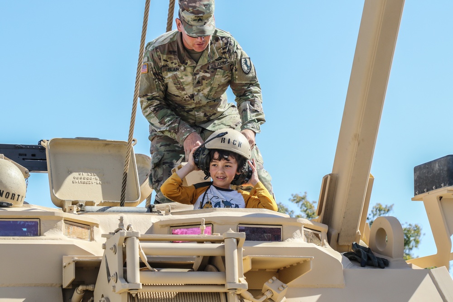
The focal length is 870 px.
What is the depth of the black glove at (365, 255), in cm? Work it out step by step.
Edges: (352, 245), (388, 266)
Physical size ≈ 35.3 cm
Size in pixels = √((388 - 352)² + (266 - 245)²) = 42 px
Distance from the camera = focal length · physical size / size in pixels = 870 · 35.3 / 42 = 731.2 cm
